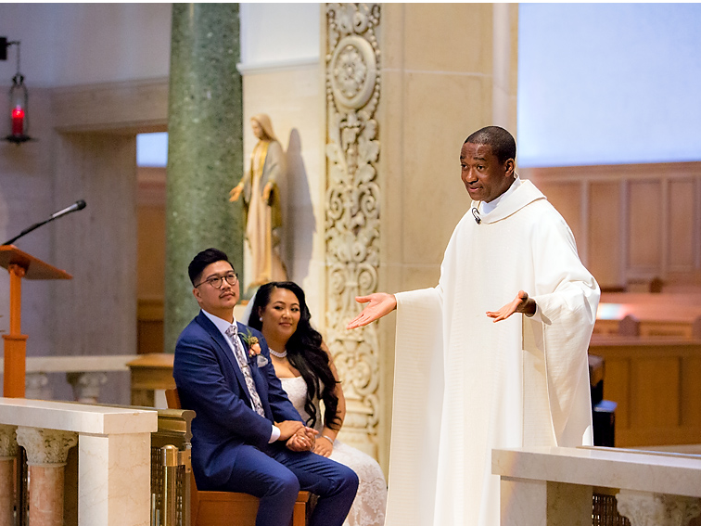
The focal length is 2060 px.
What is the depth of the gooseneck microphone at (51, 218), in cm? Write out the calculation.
Edges: (1, 243), (86, 202)
Physical span across the line of sight: about 42.5 cm
Span in the image = sqrt((86 - 1)^2 + (243 - 202)^2) = 94 px
Depth = focal length * physical span / span in the image = 2060 * 42.5 / 94 = 931.4 cm
